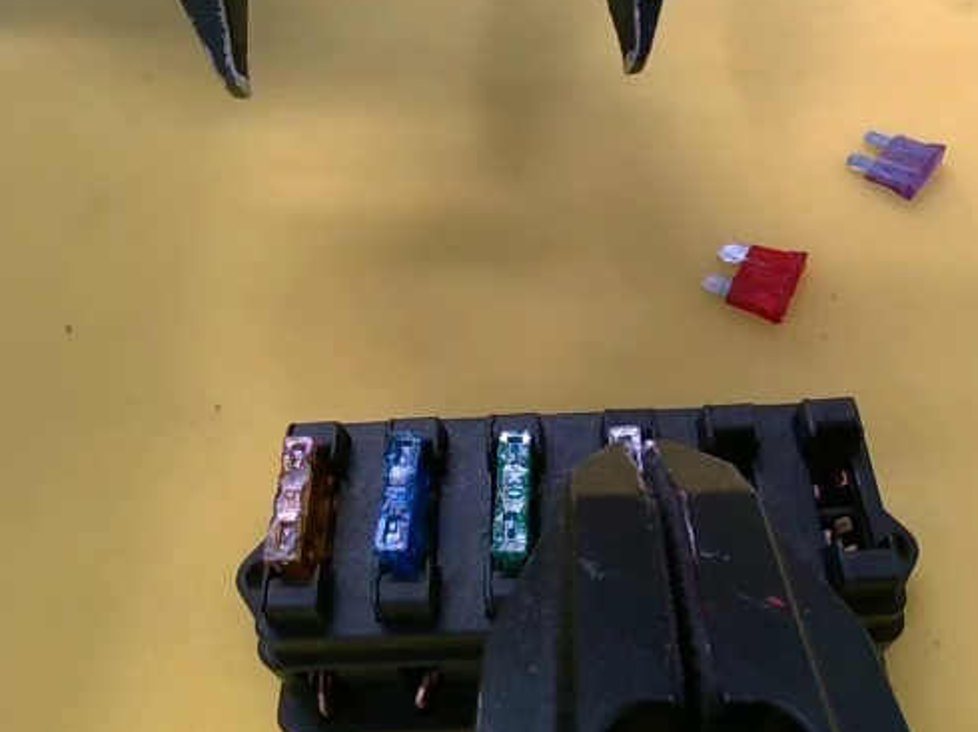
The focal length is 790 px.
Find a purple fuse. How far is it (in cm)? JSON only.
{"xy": [903, 162], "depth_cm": 17.6}
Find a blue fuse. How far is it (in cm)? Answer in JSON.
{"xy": [404, 503], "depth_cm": 10.9}
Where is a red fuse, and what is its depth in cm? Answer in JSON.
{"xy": [761, 282], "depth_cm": 15.8}
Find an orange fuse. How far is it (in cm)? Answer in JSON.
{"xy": [298, 507], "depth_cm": 10.9}
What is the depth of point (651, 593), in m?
0.065
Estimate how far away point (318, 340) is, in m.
0.153
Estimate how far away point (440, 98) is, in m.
0.189
